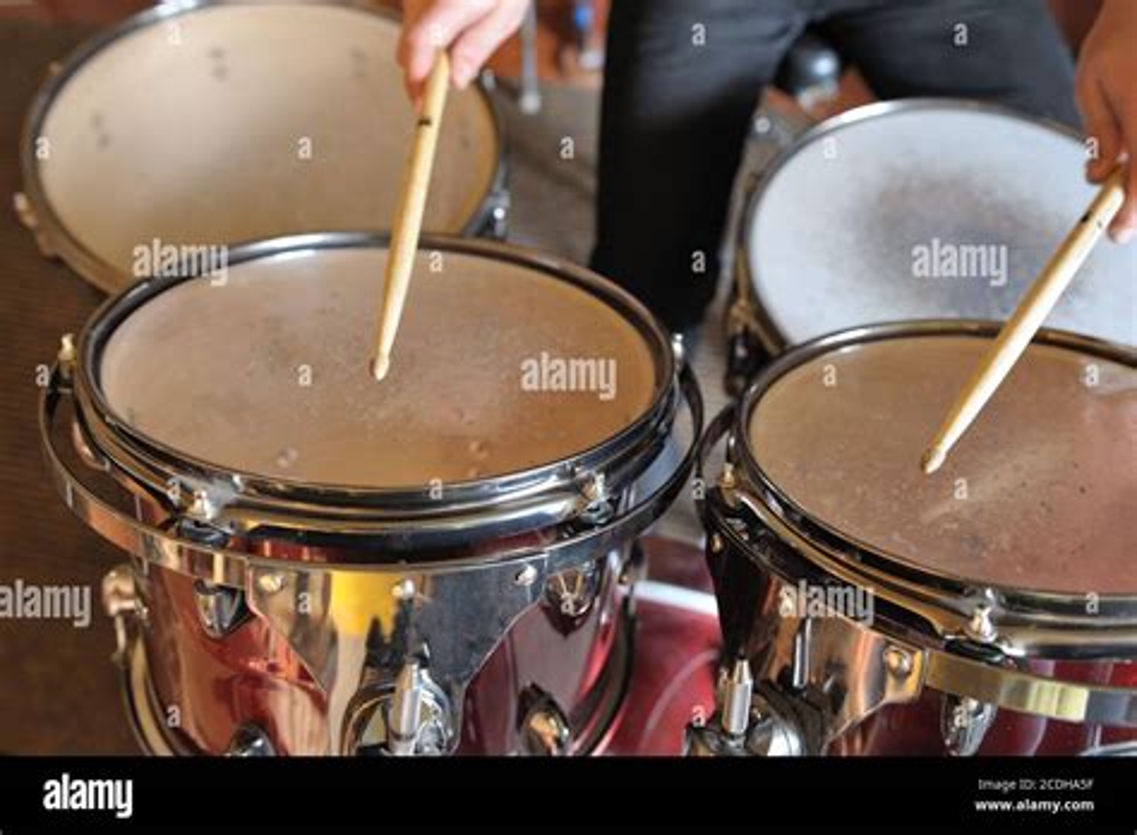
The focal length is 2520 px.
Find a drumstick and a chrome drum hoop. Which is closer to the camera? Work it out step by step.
Drumstick: pixel (411, 214), depth ≈ 140.6 cm
Chrome drum hoop: pixel (356, 502), depth ≈ 127.7 cm
Depths: 127.7 < 140.6
Closer to the camera: chrome drum hoop
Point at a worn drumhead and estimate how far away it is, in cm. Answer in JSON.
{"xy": [320, 382], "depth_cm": 141.1}
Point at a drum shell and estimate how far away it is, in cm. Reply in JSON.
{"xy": [301, 704], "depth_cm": 135.5}
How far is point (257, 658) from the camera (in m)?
1.350
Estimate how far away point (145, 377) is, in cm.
140.1
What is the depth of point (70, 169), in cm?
175.5
